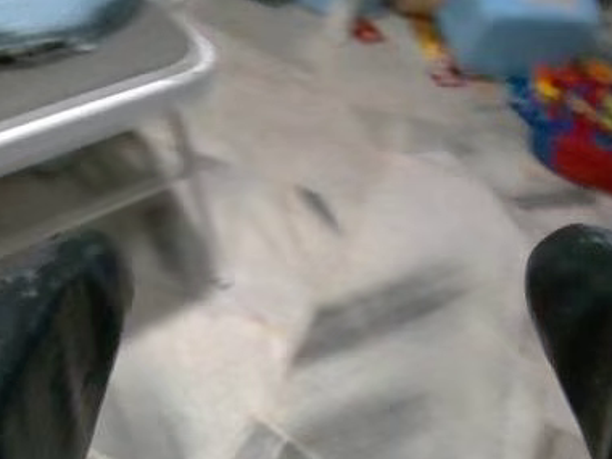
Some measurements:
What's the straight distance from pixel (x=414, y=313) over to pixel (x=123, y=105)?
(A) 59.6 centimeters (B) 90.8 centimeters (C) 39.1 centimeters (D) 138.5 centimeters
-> (A) 59.6 centimeters
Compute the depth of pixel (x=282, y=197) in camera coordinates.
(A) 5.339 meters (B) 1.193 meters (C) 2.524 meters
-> (B) 1.193 meters
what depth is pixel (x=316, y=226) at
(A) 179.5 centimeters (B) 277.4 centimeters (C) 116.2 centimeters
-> (C) 116.2 centimeters
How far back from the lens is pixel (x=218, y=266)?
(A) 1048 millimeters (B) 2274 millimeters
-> (A) 1048 millimeters
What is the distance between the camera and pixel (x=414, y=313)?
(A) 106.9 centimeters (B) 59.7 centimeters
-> (A) 106.9 centimeters
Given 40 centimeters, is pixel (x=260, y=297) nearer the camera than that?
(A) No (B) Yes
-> (A) No
